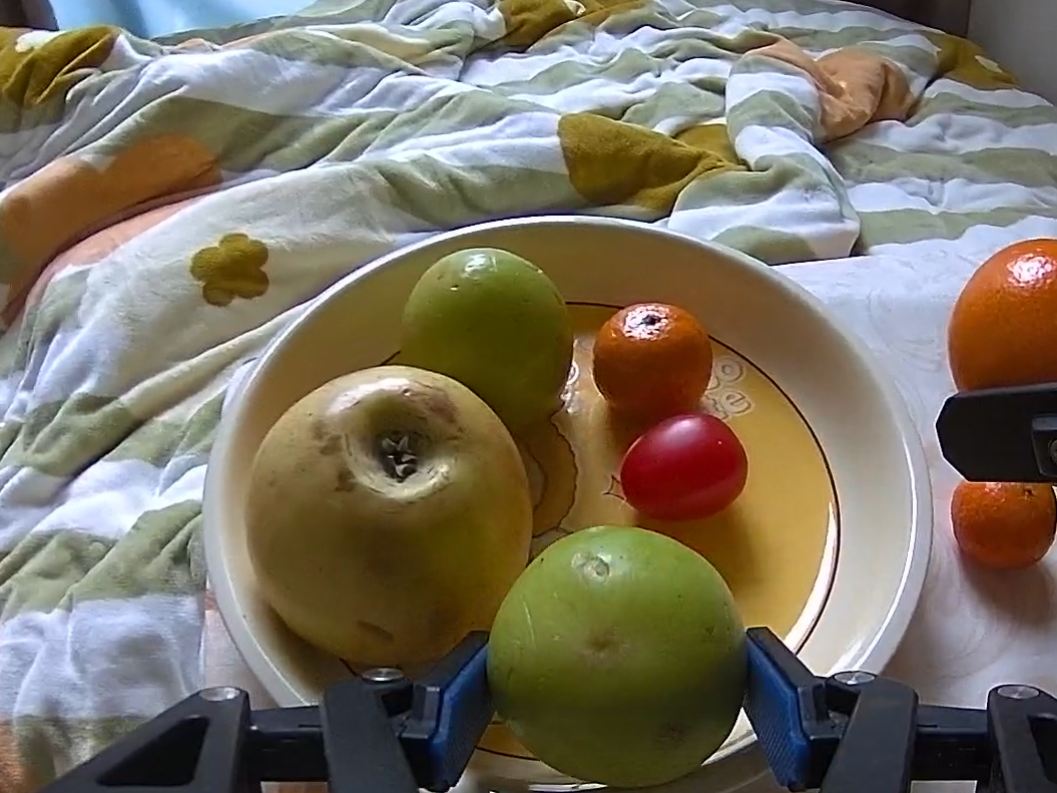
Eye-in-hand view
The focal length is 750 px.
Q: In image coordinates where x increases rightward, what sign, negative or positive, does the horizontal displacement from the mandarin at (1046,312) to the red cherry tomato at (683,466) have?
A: Negative
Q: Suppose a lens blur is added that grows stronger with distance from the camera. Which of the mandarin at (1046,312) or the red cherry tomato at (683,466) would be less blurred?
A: The mandarin
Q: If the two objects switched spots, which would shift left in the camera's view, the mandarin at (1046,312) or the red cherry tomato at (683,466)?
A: The mandarin
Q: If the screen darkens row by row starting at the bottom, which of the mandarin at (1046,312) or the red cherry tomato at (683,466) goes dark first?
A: The red cherry tomato
